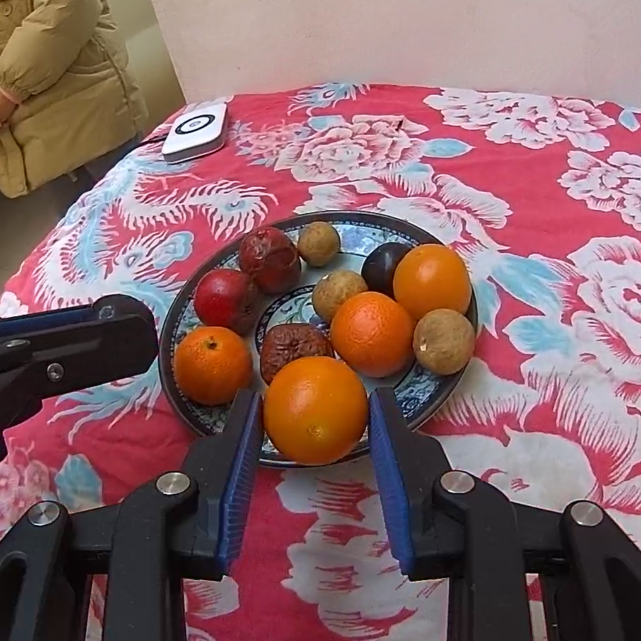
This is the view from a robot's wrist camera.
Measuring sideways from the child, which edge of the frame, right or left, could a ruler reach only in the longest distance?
Right

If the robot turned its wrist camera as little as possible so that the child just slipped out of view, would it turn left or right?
Right

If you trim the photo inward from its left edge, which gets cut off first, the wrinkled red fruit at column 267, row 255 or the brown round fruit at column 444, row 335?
The wrinkled red fruit

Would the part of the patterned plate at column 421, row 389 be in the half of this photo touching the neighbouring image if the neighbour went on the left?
No

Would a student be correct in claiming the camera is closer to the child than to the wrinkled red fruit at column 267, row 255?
No

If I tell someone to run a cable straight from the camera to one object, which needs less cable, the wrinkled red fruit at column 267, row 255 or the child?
The wrinkled red fruit

